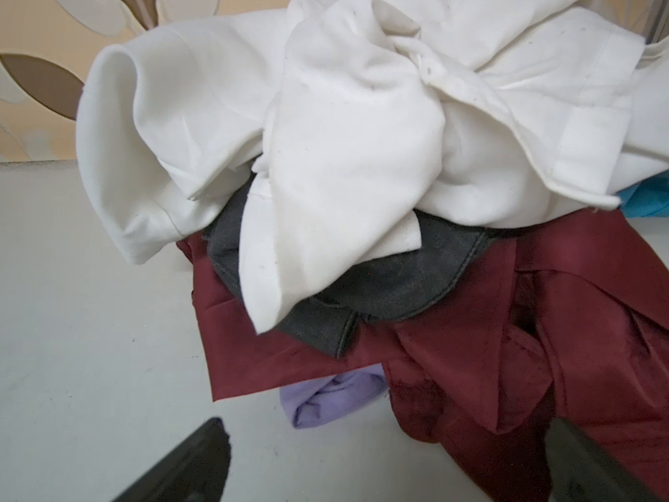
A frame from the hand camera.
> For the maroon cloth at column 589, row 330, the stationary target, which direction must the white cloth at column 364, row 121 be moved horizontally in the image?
right
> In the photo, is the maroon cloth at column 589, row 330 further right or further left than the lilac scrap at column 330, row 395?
right
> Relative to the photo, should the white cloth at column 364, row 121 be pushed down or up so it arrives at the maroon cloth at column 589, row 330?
down
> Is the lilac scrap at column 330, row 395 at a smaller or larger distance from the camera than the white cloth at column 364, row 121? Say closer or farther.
farther
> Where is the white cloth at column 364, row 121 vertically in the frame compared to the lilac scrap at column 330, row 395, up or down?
up
